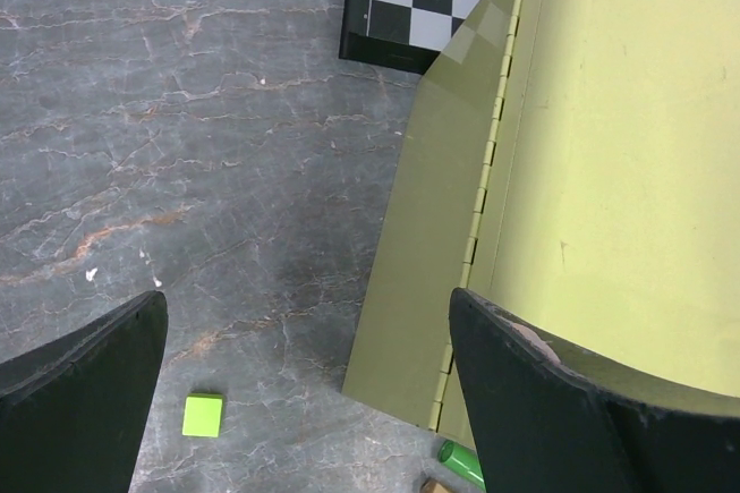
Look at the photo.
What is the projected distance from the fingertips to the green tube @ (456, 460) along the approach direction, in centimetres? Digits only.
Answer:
2.2
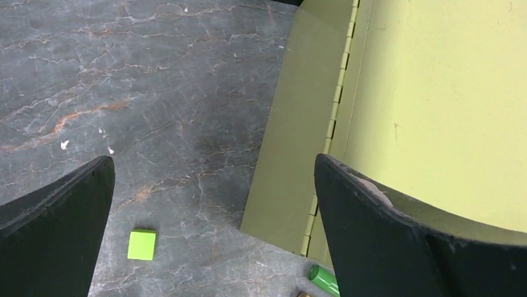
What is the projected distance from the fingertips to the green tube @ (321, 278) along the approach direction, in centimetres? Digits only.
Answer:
2.0
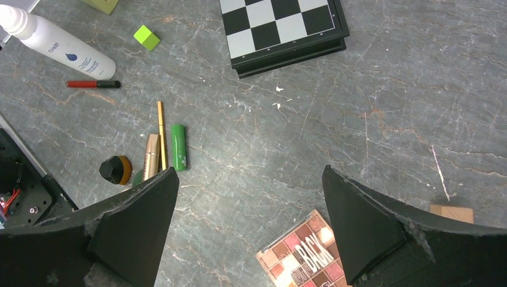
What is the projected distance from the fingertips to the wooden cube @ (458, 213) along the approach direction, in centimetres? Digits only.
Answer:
3.6
